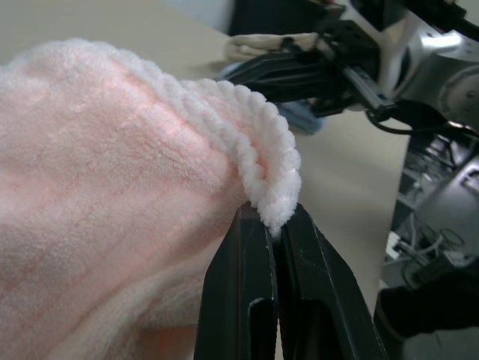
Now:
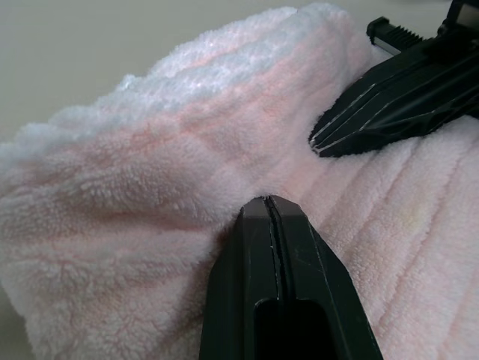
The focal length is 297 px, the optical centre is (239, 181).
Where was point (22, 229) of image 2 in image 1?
out of view
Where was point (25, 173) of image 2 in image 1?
out of view
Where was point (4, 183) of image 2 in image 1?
out of view
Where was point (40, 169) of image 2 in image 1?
out of view
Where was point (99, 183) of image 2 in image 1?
out of view
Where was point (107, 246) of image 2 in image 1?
out of view
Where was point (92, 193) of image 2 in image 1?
out of view
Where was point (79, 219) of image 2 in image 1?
out of view
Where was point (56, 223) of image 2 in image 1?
out of view
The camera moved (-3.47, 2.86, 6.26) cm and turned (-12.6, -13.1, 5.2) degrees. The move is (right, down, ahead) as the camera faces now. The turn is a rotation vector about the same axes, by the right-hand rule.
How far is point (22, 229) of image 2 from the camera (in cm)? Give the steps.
In image 1: out of view, so can't triangulate
Estimated depth: about 6.1 cm
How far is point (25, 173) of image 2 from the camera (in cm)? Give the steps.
In image 1: out of view, so can't triangulate
Estimated depth: about 6.1 cm
